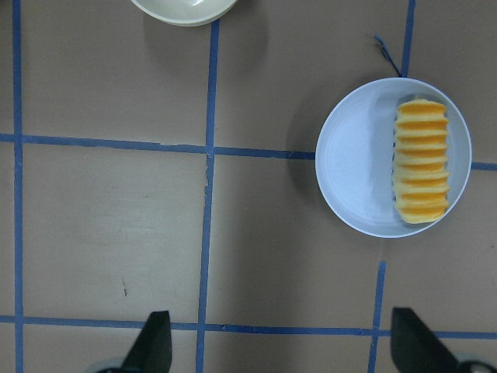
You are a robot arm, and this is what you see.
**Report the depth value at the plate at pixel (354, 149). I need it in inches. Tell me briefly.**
Around 18.7in.

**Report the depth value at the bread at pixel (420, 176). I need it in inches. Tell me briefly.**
Around 17.3in.

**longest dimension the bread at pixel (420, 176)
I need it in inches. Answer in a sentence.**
That's around 6.0in.

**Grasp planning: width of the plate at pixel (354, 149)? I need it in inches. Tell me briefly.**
Roughly 7.9in.

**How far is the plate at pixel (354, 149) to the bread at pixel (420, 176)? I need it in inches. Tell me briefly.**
Somewhere around 3.4in.

